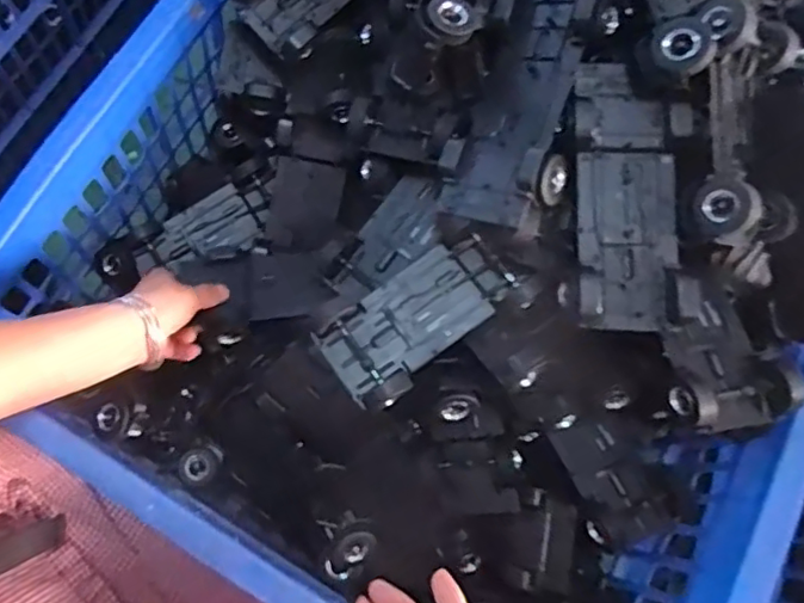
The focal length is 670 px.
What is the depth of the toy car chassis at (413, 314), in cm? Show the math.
Edge pixels: (340, 383), (486, 256)
Physical size ≈ 15.0 cm
Apparent size = √((486 − 340)² + (383 − 256)²) = 194 px
Depth = focal length × physical size / apparent size = 670 × 15.0 / 194 = 51.8 cm
